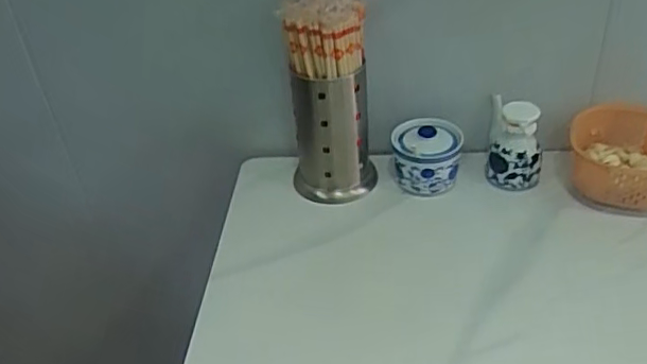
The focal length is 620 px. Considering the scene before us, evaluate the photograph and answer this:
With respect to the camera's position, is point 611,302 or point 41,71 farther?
point 41,71

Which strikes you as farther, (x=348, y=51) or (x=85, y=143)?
(x=85, y=143)

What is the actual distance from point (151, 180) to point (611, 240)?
26.71 inches

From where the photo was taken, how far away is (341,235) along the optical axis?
81.4 centimetres

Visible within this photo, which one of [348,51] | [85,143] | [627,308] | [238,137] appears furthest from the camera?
[85,143]

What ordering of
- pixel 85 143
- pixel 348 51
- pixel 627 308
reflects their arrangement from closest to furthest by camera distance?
1. pixel 627 308
2. pixel 348 51
3. pixel 85 143

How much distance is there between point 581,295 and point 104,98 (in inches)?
29.34

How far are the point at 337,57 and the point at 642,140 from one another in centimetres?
46.4

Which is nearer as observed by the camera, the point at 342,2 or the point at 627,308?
the point at 627,308

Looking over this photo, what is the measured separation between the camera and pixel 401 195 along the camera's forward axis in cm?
86.1

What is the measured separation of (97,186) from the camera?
1019 mm

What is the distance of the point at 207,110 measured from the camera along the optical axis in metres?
0.912

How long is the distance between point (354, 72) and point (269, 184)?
0.751ft

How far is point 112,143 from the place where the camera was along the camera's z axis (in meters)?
0.993

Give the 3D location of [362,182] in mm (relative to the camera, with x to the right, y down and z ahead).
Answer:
(54, 0, 866)

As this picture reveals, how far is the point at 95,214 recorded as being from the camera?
1047 millimetres

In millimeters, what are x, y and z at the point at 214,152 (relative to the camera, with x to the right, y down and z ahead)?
(-162, -44, 931)

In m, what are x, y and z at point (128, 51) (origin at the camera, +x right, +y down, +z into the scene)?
(-0.290, -0.194, 0.936)

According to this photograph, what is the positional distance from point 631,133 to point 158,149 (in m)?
0.702

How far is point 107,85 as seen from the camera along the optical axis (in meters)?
0.980

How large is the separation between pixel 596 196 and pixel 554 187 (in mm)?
62

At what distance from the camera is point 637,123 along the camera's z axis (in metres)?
0.852

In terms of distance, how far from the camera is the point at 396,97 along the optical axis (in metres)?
1.193
